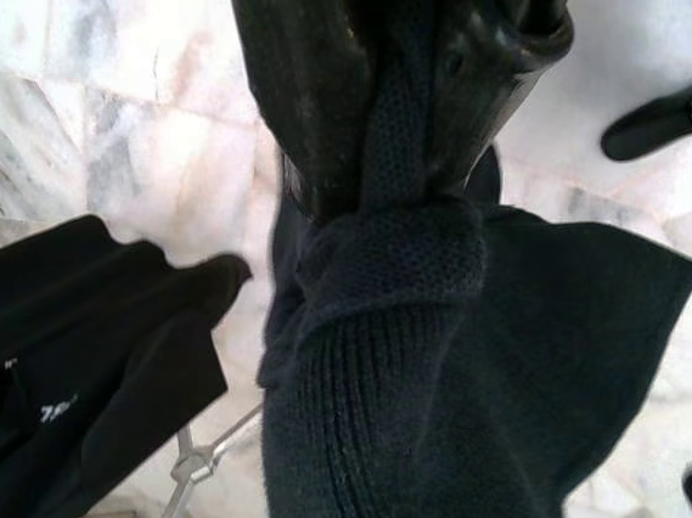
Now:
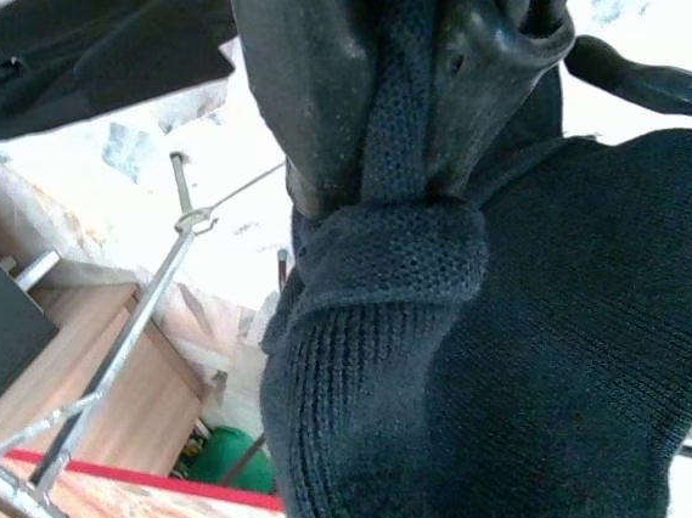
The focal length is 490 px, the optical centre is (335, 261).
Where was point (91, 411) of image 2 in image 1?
out of view
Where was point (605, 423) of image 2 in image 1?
on the gripper
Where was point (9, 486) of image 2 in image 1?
out of view
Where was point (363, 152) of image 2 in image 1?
on the gripper
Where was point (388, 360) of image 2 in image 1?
on the gripper
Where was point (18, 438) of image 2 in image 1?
out of view
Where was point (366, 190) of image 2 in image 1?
on the gripper
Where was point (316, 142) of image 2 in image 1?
on the gripper
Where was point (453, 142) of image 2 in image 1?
on the gripper
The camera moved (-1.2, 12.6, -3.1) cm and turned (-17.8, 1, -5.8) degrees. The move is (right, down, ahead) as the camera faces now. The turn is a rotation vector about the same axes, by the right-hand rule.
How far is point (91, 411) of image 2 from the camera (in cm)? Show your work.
Match in image 1: out of view, so can't triangulate
Depth ≈ 73.3 cm
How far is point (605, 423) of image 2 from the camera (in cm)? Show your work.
Match in image 1: it moves with the camera, so can't triangulate
Depth ≈ 8.7 cm
